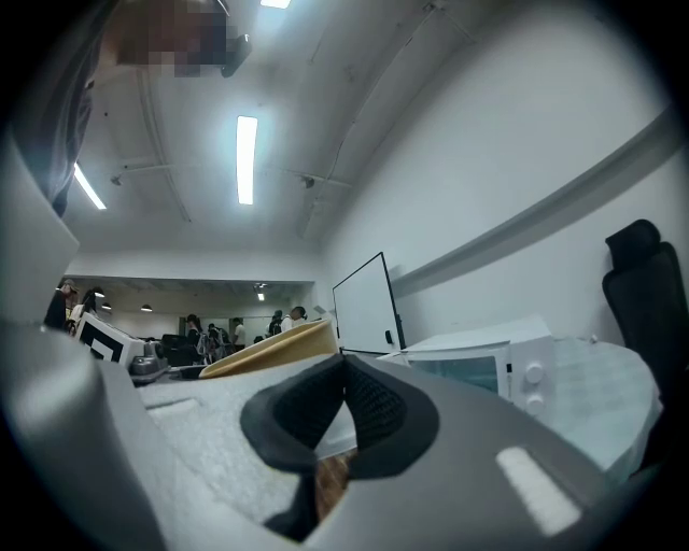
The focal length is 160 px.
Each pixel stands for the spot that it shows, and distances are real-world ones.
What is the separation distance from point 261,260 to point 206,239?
120.6 cm

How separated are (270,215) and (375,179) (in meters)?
2.061

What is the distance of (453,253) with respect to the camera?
106.4 cm

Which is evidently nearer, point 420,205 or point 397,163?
point 420,205

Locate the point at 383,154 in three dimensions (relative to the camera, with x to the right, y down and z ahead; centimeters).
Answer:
(45.1, -144.9, 167.4)

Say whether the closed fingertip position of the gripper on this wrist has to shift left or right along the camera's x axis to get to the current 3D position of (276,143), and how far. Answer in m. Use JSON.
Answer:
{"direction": "left", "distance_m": 0.868}

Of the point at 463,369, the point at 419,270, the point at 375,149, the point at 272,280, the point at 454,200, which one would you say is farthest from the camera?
the point at 272,280

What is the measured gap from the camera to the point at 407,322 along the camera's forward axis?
5.082ft

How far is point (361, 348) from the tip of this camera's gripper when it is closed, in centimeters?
177.1

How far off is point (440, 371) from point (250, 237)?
3.522 m

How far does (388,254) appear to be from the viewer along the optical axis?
5.366 feet

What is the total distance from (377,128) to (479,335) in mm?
2226

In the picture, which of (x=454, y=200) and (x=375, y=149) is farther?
(x=375, y=149)

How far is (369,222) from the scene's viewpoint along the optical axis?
1.938m

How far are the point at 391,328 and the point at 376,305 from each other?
276 mm

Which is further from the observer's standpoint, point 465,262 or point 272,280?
point 272,280

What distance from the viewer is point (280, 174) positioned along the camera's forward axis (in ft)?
6.803

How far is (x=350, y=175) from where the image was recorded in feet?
7.103

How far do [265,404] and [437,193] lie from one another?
4.827ft

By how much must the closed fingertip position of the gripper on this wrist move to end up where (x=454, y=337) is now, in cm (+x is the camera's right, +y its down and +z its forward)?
(41.9, 18.6, 42.2)

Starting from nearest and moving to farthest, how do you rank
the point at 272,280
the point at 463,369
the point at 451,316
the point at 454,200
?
the point at 463,369, the point at 454,200, the point at 451,316, the point at 272,280

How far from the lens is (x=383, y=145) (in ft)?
5.485

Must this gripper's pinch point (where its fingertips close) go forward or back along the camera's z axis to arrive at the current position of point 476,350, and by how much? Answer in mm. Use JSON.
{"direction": "forward", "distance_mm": 224}

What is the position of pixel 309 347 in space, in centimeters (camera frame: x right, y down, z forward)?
(-3.9, 7.7, 16.2)

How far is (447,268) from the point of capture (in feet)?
3.912

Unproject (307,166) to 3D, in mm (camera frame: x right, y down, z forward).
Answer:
(-549, -1525, 2010)

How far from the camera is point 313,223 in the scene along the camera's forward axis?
3.061m
